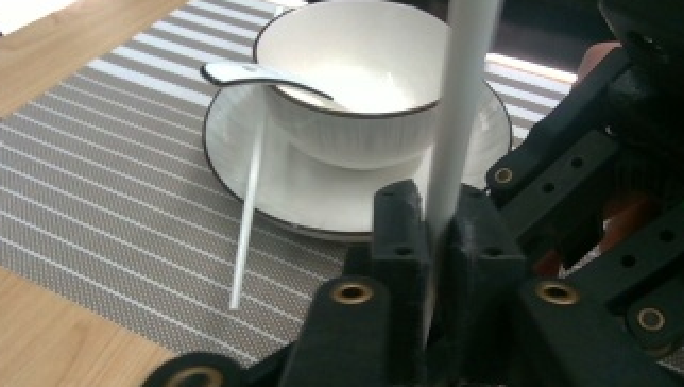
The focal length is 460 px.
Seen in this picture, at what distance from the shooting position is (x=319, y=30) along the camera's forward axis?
0.916ft

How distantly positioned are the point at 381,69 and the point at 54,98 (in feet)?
0.762

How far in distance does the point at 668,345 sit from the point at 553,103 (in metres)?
0.279

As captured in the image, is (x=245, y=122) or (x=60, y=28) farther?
(x=60, y=28)

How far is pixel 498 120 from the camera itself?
0.277 meters

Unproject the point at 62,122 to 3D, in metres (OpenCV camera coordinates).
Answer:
(-0.185, -0.047, 0.326)

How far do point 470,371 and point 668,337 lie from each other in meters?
0.046

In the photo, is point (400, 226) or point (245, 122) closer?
point (400, 226)

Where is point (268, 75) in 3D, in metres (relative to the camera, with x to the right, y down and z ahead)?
(-0.033, -0.054, 0.217)

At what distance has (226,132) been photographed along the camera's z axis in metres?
0.277

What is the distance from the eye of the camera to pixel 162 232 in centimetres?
26.1

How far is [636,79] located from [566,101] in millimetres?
20

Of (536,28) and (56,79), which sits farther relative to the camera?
(536,28)

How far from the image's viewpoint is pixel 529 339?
63 mm

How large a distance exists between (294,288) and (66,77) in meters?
0.253

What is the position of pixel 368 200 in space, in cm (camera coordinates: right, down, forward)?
(1.6, 0.4, 26.2)

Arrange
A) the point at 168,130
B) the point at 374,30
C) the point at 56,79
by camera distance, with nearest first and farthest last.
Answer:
the point at 374,30 < the point at 168,130 < the point at 56,79

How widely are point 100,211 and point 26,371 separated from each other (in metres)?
0.090

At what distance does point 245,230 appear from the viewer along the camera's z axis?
0.700 ft

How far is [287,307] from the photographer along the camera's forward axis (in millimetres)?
228

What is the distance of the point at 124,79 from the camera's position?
0.357m

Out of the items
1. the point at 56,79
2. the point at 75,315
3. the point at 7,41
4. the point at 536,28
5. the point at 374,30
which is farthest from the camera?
the point at 536,28

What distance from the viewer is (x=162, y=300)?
23.3 cm
